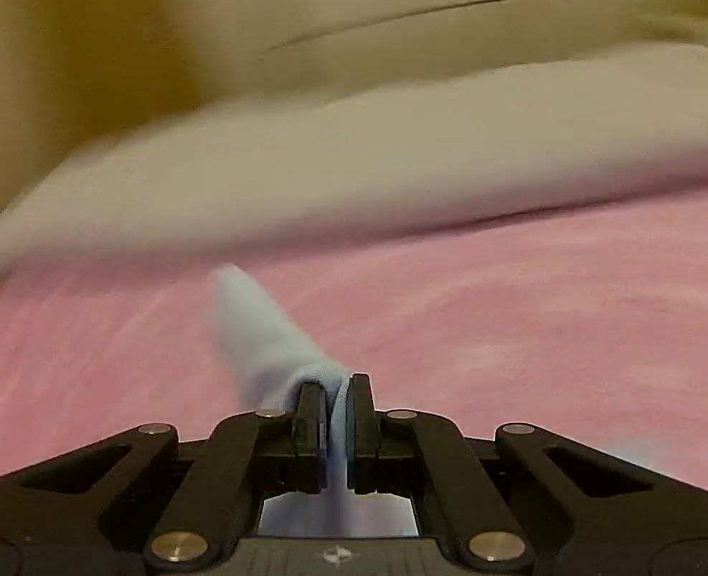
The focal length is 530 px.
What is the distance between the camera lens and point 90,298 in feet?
2.87

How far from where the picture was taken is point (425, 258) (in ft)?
2.49

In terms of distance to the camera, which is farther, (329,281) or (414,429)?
(329,281)

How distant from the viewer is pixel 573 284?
63.5 centimetres

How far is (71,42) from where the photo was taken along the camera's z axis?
201.6 centimetres

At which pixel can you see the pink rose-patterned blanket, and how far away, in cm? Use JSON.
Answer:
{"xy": [632, 327], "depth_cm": 54.5}

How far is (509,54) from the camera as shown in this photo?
1.88 m

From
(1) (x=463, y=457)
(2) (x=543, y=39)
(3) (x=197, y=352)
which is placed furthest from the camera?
(2) (x=543, y=39)

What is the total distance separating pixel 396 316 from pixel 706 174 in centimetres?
57.1

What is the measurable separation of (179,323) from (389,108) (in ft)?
1.82

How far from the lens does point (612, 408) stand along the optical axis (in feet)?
1.52

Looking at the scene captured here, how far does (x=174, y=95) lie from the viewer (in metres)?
2.12

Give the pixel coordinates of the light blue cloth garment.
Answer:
(273, 349)

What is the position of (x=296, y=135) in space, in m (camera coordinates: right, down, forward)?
(-0.107, -0.284, 0.965)

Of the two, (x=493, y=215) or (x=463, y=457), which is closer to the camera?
(x=463, y=457)

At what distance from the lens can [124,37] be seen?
1990 millimetres

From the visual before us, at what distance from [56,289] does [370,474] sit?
39.91 inches

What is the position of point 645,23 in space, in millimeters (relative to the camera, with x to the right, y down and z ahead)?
(1183, -1047, 1726)

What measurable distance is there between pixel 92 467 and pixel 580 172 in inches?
31.79
